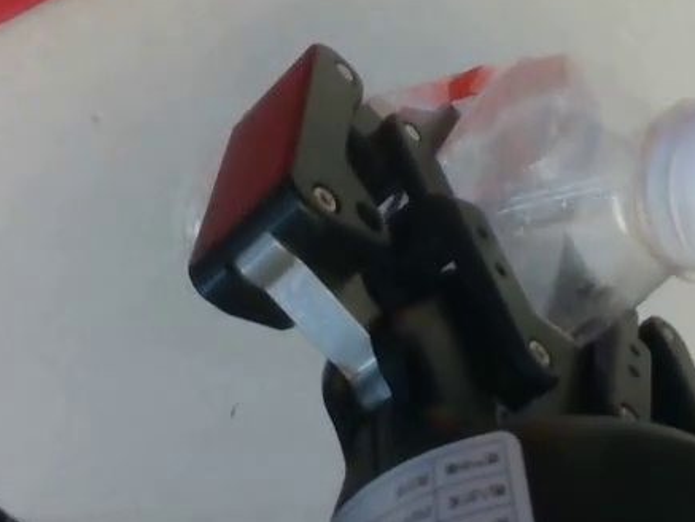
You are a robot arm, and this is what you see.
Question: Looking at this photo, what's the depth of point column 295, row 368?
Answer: Approximately 64.3 cm.

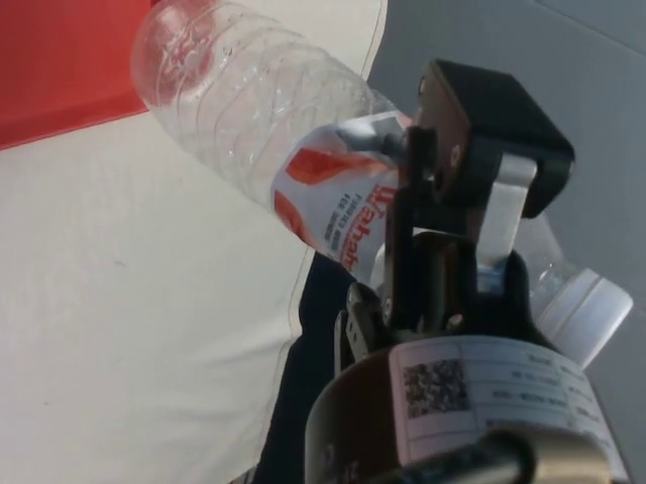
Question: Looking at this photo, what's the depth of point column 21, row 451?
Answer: Approximately 59.3 cm.

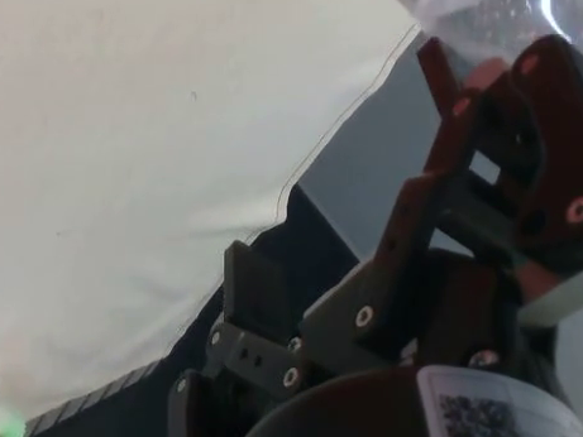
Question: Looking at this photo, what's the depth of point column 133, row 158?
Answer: Approximately 59.6 cm.

